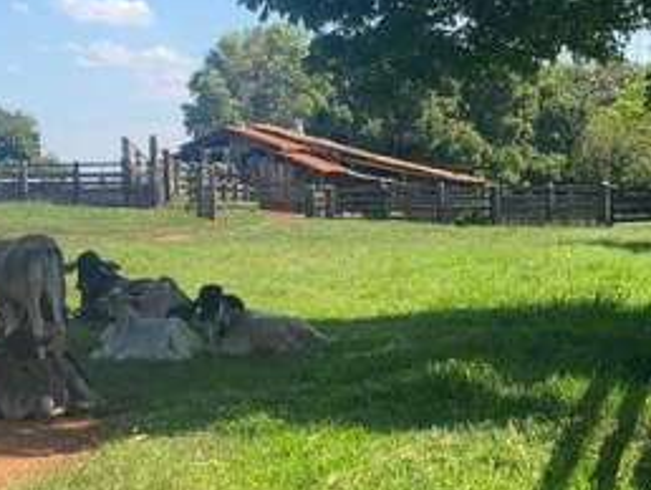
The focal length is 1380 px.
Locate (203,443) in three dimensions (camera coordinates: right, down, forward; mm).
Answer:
(-776, 1258, 8726)

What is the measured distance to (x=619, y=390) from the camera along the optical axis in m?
9.86

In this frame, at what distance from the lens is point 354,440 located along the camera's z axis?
27.8 feet

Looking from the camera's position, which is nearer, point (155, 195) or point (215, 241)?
point (215, 241)

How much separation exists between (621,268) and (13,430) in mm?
12828

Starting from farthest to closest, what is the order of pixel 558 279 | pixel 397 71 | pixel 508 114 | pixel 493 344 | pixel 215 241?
pixel 508 114 > pixel 215 241 > pixel 558 279 > pixel 397 71 > pixel 493 344

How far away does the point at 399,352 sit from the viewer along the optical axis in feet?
39.8

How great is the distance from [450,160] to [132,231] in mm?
29096

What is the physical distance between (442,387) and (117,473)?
10.1ft

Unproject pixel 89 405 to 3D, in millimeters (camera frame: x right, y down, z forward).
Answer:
(-1867, 1269, 10894)

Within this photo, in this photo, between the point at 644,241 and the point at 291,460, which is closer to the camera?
the point at 291,460

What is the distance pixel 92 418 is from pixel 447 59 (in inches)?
220

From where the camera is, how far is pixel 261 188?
52.3 meters

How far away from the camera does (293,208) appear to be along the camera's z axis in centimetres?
4833

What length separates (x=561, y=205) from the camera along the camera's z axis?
46.2 meters

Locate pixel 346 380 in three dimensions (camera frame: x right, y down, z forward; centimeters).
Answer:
(17, 109, 1111)

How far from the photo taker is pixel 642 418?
8.97m

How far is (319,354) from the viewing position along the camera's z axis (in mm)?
12937

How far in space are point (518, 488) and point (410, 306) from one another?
10101 mm

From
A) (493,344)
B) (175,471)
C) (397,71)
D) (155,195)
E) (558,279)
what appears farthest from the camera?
(155,195)

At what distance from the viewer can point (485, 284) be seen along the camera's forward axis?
18.9 metres

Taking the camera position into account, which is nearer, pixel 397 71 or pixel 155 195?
pixel 397 71

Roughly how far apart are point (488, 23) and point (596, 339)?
3440 mm
